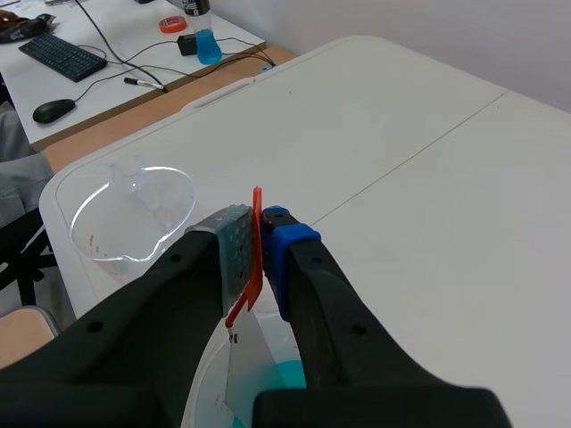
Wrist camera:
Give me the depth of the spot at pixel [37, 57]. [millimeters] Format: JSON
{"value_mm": 1090}
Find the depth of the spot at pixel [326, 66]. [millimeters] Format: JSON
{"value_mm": 527}
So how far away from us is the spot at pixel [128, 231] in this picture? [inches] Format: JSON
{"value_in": 12.4}
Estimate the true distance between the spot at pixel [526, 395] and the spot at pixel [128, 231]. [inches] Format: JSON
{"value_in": 13.3}
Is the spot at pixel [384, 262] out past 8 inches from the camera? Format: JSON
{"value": true}
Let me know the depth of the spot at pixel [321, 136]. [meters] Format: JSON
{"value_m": 0.429}
